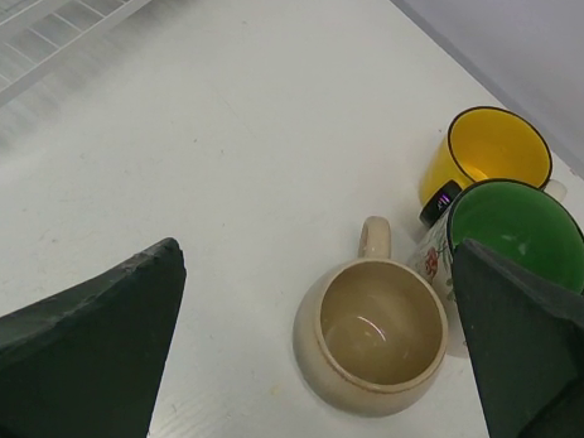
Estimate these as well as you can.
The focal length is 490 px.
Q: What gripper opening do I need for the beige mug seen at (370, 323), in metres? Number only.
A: 0.090
